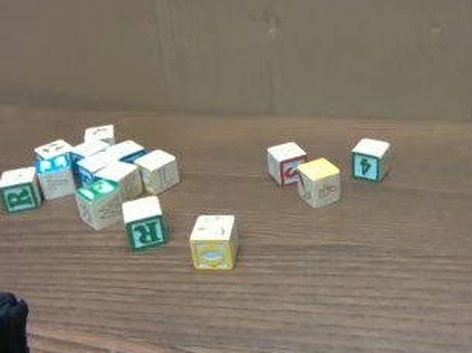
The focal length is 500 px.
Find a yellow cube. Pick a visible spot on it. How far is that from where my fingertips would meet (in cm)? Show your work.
Where the fingertips would meet: at (291, 321), depth ≈ 9.5 cm
Yellow cube: at (319, 175), depth ≈ 44.4 cm
Forward = object depth - fingertip depth = 44.4 - 9.5 = 34.9 cm
Right of the fingertips ≈ 2.4 cm
Down from the fingertips ≈ -0.1 cm
Distance = √(forward² + right² + down²) = √(34.9² + 2.4² + (-0.1)²) = 35.0 cm
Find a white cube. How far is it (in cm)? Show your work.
Location: (158, 163)
Edges: (153, 151), (165, 189)
Span in the image = √((165 - 153)² + (189 - 151)²) = 40 px
Actual span ≈ 4.0 cm
Depth = focal length · actual span / span in the image = 500 · 4.0 / 40 = 50.0 cm
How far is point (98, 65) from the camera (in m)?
0.68
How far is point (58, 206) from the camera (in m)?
0.48
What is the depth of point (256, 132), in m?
0.61
